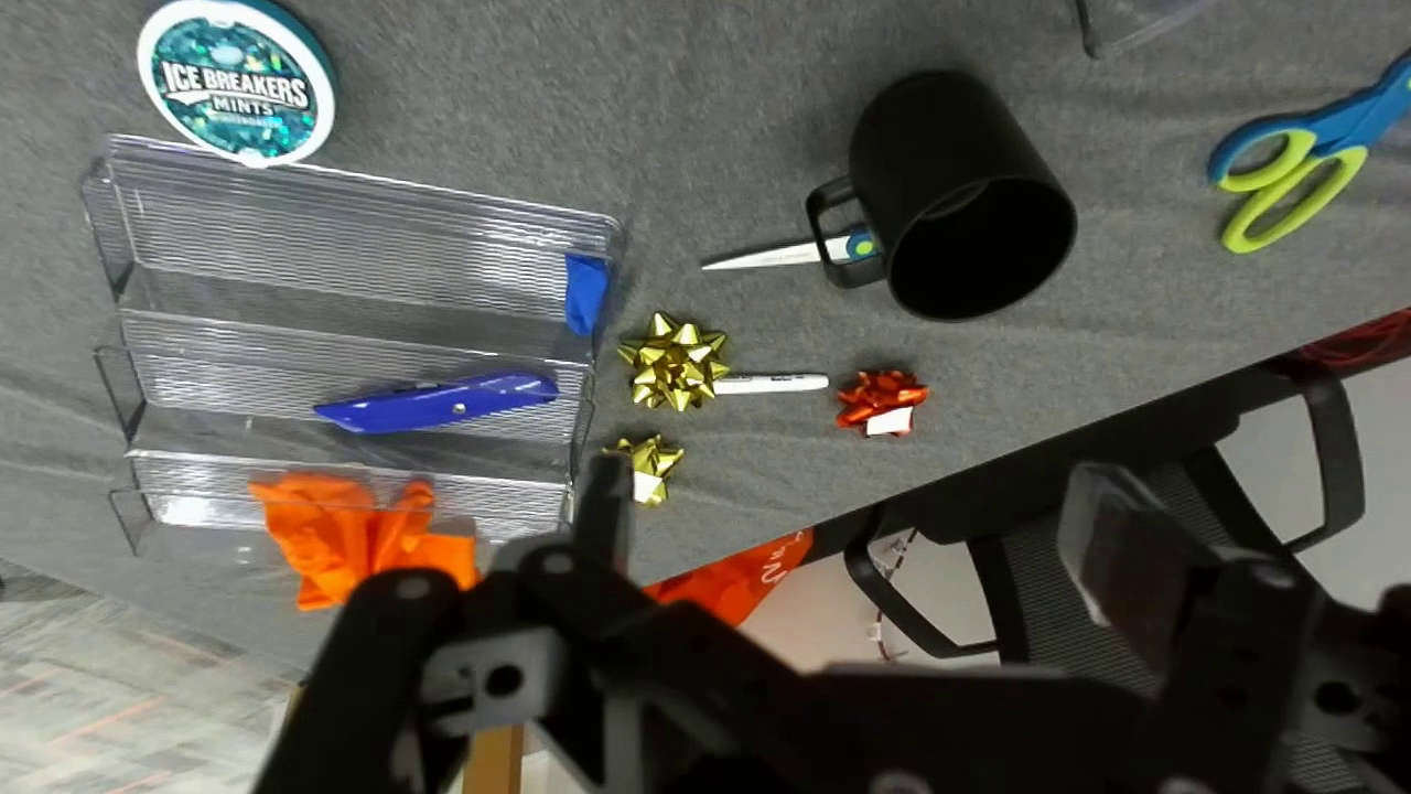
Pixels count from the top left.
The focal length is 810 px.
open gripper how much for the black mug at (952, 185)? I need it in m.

0.103

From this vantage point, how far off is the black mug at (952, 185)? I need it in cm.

33.9

